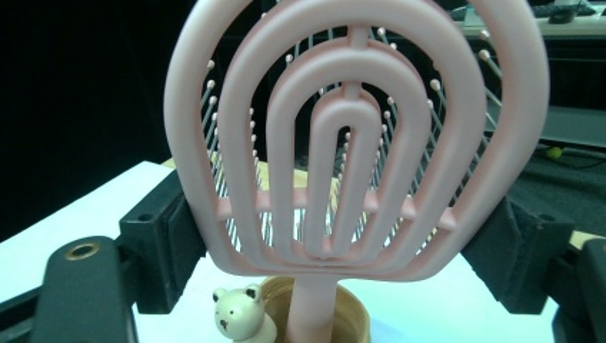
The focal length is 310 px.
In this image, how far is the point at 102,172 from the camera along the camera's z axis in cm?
111.7

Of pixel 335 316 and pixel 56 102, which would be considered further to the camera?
pixel 56 102

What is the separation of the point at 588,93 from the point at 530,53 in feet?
5.285

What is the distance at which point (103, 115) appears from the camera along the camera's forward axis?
1071 millimetres

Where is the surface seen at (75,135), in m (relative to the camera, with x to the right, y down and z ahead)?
(-0.740, -0.122, 1.004)

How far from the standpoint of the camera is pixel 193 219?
0.268 ft

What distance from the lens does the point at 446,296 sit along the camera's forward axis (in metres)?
0.262

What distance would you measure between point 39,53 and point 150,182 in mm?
744

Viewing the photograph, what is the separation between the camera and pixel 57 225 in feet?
1.292

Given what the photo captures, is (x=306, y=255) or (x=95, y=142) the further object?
(x=95, y=142)

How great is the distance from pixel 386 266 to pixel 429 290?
8.37 inches

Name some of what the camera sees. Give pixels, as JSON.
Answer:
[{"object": "pink hairbrush", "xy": [356, 143]}]

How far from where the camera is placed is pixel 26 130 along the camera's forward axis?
882 millimetres

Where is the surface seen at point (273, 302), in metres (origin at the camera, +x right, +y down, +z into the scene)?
(-0.018, 0.082, 0.196)

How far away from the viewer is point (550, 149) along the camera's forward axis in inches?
62.68

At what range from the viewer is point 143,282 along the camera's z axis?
7.1 cm

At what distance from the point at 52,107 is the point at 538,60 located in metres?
1.195

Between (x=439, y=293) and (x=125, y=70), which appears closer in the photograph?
(x=439, y=293)
